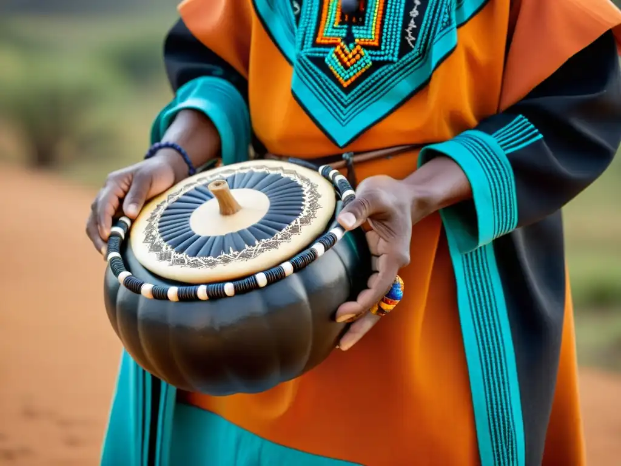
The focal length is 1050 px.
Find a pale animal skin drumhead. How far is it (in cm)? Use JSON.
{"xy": [242, 233], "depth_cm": 108.0}
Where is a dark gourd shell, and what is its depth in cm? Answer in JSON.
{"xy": [240, 326], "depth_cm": 102.5}
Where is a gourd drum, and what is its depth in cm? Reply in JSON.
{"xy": [234, 276], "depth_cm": 103.5}
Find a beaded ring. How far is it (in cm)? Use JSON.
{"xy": [233, 284], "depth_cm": 102.4}
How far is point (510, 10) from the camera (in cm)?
118.5
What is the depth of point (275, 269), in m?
1.030
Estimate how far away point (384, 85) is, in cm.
119.6
